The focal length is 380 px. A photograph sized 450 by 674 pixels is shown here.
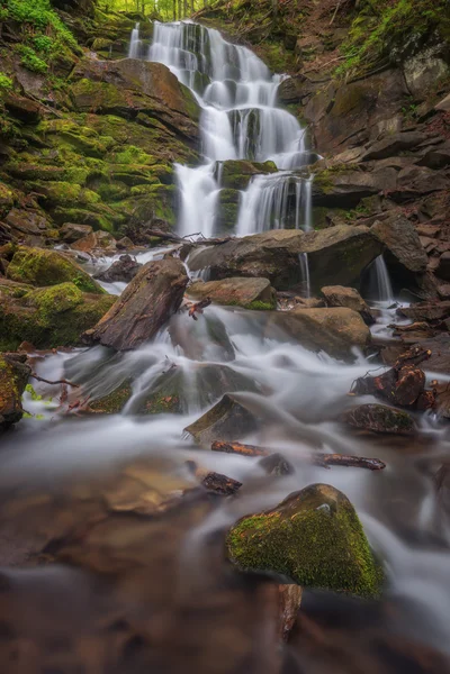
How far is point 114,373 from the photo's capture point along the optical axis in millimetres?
4715

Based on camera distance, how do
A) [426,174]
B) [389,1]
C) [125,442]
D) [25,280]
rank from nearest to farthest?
[125,442] → [25,280] → [426,174] → [389,1]

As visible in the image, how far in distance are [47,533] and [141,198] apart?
39.9 feet

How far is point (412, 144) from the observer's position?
1285 cm

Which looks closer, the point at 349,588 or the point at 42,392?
the point at 349,588

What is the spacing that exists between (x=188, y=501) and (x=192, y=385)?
1837 millimetres

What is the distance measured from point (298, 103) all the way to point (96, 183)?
1469cm

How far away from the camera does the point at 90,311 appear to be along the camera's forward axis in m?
5.48

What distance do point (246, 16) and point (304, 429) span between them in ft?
112

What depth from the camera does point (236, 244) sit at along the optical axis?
9352 mm

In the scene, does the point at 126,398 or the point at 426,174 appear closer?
the point at 126,398

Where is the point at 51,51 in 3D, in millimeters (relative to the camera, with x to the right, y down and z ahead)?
(-7011, -11548, 15430)

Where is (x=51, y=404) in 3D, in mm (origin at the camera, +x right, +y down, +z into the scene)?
(-1915, 750, 4215)

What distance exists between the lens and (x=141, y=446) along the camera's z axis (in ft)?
11.6

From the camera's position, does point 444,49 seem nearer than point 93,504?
No

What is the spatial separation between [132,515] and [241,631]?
1.06m

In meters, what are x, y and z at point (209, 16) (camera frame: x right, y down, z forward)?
(-1.20, -25.45, 30.31)

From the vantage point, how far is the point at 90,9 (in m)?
21.6

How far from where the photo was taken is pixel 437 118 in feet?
43.4

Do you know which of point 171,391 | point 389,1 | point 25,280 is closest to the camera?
point 171,391

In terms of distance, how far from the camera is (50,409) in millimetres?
4121

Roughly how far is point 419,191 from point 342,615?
12.5 metres

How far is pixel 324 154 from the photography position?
56.3ft
